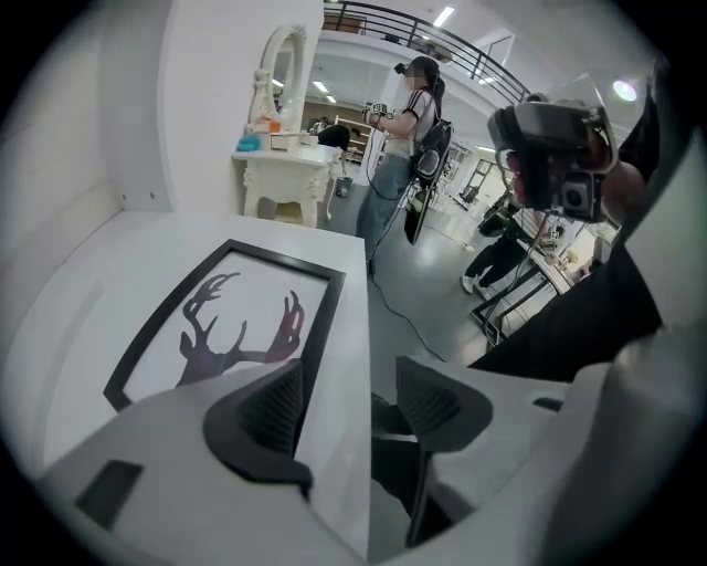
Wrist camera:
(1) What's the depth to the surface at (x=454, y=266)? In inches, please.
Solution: 73.6 in.
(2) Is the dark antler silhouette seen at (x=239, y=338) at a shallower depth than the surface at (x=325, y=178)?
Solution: Yes.
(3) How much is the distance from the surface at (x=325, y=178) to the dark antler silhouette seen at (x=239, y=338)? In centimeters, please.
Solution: 91.7 cm.
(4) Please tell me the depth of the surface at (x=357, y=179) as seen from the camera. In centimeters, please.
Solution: 322.5 cm.
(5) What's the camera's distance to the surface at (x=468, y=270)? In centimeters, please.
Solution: 156.5 cm.
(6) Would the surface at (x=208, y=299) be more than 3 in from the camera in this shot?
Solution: Yes.
